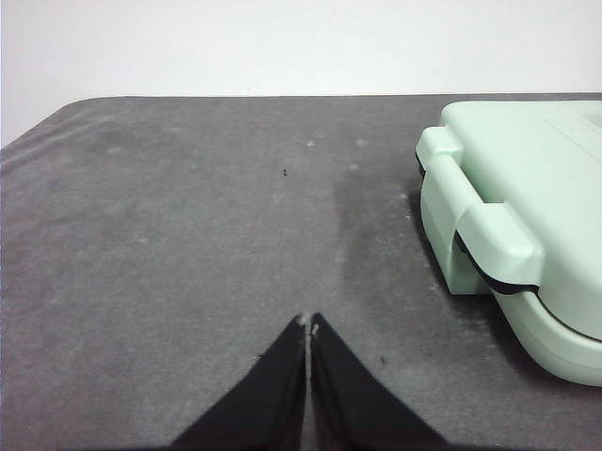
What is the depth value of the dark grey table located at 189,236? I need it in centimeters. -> Roughly 35.8 centimeters from the viewpoint.
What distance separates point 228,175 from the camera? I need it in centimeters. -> Close to 45.1 centimeters.
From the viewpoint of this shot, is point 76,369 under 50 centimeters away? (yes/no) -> Yes
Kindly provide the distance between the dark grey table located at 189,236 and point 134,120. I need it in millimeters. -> I get 313 millimeters.
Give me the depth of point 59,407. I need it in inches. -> The depth is 9.0 inches.
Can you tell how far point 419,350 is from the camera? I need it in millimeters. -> 256 millimeters, roughly.
